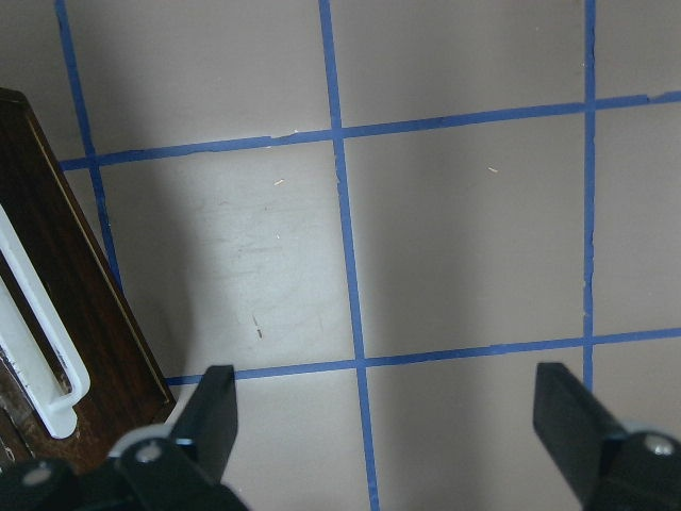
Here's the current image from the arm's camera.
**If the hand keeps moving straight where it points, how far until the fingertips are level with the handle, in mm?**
168

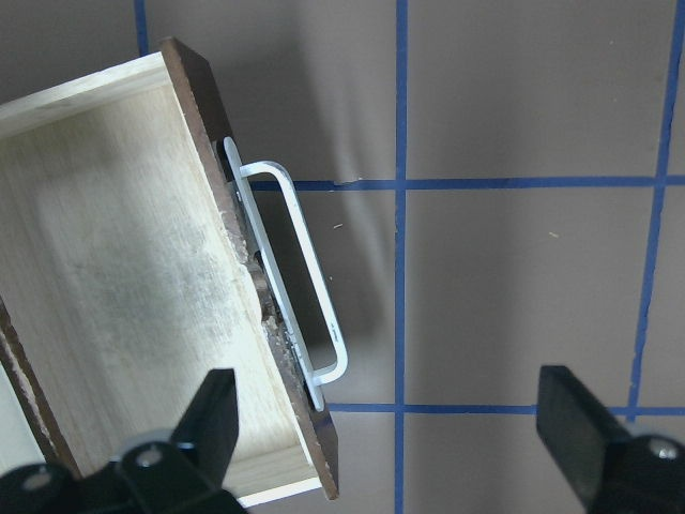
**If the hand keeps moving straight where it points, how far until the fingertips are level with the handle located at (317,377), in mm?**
188

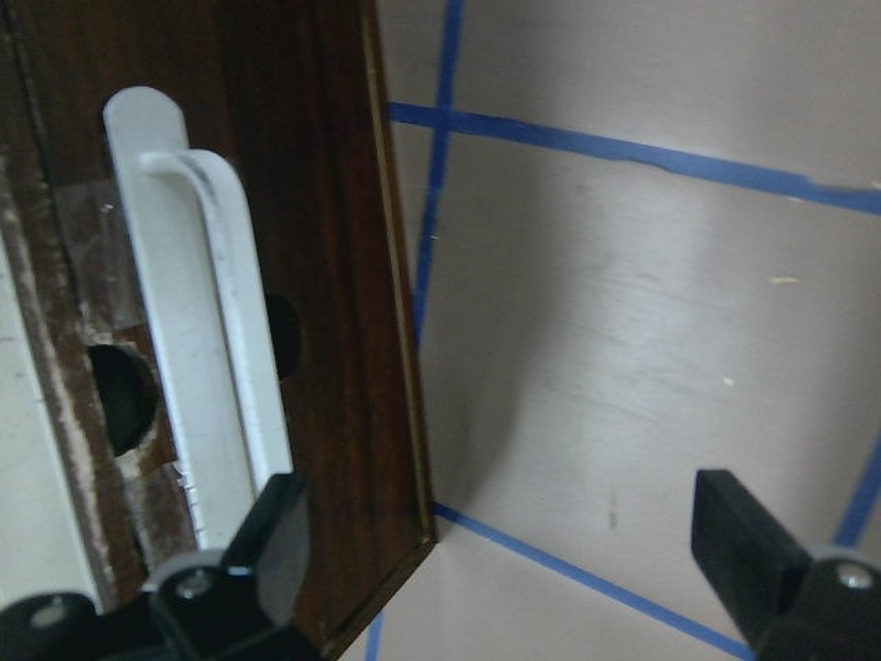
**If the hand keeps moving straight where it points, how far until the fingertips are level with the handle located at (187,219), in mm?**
76

